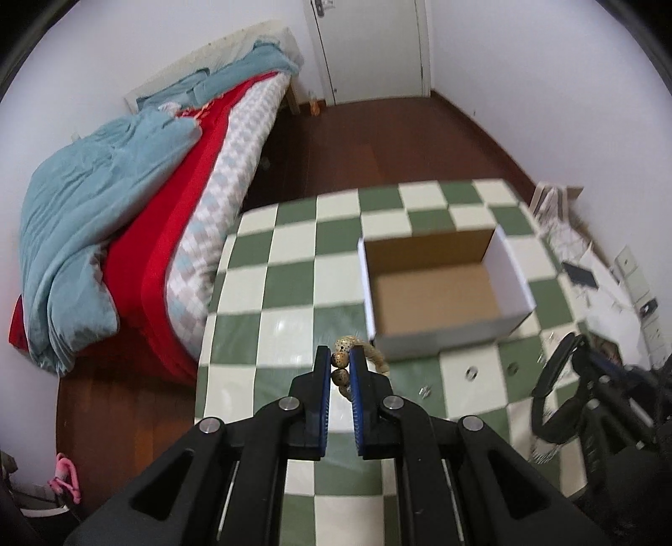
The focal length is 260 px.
Which one is less deep in the scene, the surface at 416,280 or the surface at 517,297?
(A) the surface at 517,297
(B) the surface at 416,280
(A)
Estimate depth: the surface at 187,148.
(A) 61.0 centimetres
(B) 29.1 centimetres
(A)
Where along the depth axis is the surface at 319,378, counting from the camera?
(A) 2.3 centimetres
(B) 4.6 centimetres
(C) 9.0 centimetres
(C)
If you measured straight from the surface at 416,280 to the surface at 137,305 with a ruler, what would you get?
(A) 11.8 centimetres
(B) 23.2 centimetres
(C) 45.9 centimetres
(C)
